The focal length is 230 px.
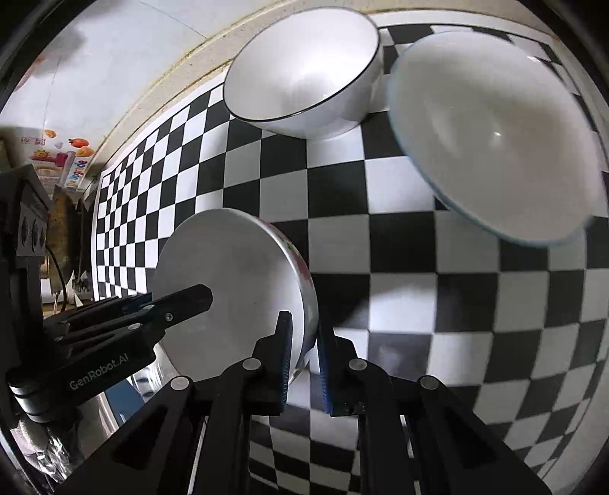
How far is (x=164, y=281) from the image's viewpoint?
0.147 metres

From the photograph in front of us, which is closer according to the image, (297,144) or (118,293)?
(297,144)

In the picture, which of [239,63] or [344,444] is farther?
[344,444]

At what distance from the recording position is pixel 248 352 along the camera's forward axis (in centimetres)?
16.3

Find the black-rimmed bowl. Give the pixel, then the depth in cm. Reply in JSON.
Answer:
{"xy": [300, 72], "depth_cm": 16.4}

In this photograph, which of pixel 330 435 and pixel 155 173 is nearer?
pixel 330 435

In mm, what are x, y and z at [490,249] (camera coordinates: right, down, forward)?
(115, -6, 110)

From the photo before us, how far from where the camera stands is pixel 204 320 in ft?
0.538

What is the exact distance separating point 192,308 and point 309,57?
0.236 m

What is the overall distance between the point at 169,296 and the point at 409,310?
152mm

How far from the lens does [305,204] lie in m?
0.167

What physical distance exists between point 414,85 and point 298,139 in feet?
0.352

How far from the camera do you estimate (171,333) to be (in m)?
0.145

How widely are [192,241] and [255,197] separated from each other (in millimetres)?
69

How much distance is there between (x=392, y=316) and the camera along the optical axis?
0.140m

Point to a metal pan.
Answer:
(61, 228)

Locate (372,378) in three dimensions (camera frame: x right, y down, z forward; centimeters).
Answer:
(2.3, 3.9, 6.7)

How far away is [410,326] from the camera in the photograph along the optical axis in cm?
13.4

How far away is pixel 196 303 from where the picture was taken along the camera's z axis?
0.144 metres
